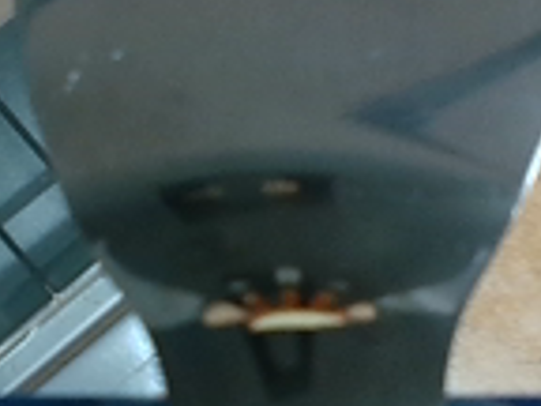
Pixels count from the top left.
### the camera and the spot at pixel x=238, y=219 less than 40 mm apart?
No

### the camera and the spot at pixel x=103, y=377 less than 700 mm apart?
Yes

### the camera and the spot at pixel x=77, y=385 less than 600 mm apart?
Yes

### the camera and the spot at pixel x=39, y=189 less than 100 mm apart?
No

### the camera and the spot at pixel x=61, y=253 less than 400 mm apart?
Yes

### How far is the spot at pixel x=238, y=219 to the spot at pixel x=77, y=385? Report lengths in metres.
0.212 m

